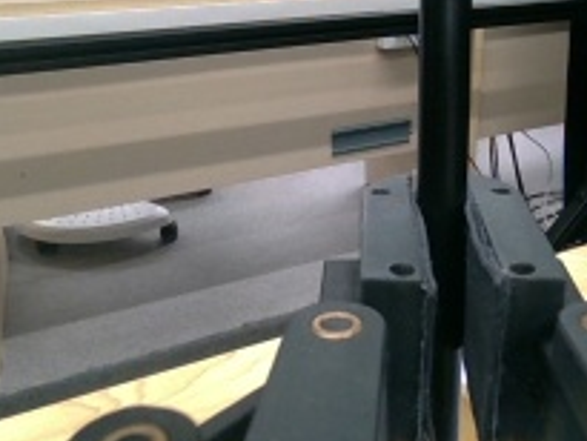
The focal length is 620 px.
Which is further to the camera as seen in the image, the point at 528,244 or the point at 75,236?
the point at 75,236

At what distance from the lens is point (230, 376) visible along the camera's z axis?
0.388 meters

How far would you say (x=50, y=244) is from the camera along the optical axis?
1953 millimetres

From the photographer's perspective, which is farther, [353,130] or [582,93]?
[353,130]

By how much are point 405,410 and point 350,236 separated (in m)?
1.795

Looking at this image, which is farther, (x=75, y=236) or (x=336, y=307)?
(x=75, y=236)

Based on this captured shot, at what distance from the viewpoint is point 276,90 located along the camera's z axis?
4.500 feet

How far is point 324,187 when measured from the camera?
220.6 centimetres

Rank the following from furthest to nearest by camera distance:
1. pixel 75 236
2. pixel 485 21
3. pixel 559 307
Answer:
pixel 75 236, pixel 485 21, pixel 559 307

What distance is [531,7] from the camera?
114.2cm

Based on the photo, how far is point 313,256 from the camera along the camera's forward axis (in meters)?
1.781

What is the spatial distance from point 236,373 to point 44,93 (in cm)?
99.7

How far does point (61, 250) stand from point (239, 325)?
0.695 m

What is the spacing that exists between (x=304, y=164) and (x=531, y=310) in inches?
55.85

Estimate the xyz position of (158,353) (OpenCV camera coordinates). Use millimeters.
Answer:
(-292, 294, 1443)

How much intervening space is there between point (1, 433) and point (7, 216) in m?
1.030

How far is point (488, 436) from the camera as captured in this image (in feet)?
0.263

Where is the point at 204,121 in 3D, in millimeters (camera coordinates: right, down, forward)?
(-184, -212, 1354)

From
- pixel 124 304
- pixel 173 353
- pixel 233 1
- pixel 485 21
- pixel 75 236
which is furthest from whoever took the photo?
pixel 75 236

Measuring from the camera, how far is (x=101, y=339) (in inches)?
59.37

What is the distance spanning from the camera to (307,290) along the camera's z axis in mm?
1624

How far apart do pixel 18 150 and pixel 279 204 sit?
3.234 ft

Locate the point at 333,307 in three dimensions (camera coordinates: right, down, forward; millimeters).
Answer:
(5, 10, 74)
